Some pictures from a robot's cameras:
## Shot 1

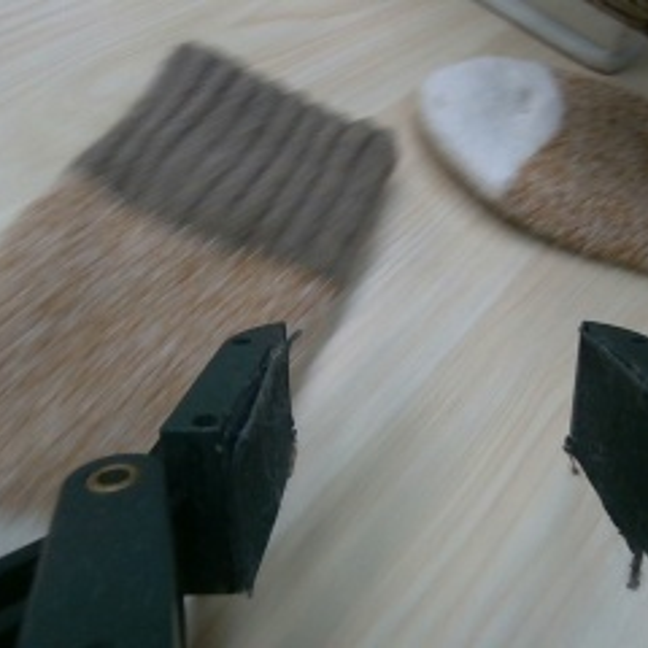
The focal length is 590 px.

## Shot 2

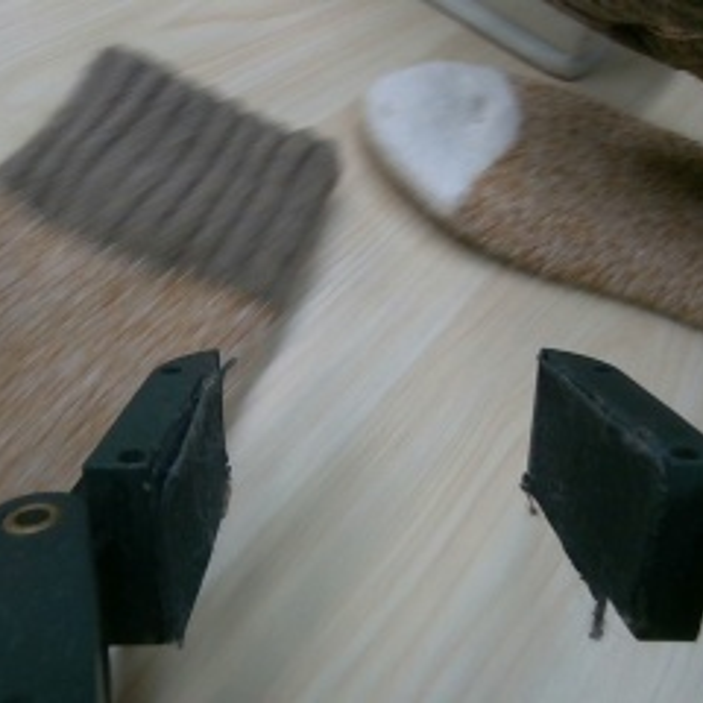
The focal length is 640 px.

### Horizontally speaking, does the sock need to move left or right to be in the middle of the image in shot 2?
Right.

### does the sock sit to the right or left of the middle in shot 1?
Left.

